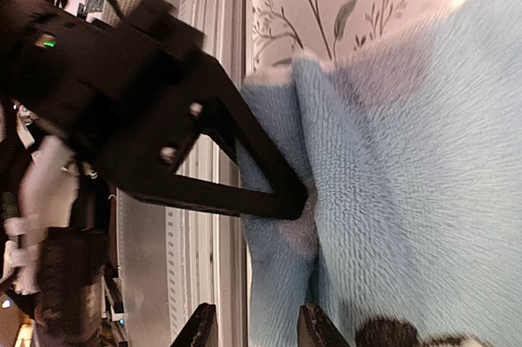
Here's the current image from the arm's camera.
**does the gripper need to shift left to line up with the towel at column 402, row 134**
no

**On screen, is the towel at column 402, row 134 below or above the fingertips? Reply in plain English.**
In the camera image, the towel at column 402, row 134 is above the fingertips.

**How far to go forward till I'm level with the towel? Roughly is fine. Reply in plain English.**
Only counting the approach direction, the towel is forward of the fingertip plane by 3 centimetres.

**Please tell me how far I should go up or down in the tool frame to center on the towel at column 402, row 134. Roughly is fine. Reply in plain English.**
The gripper's vertical error to the towel at column 402, row 134, expressed in its own frame, is 6 centimetres up.

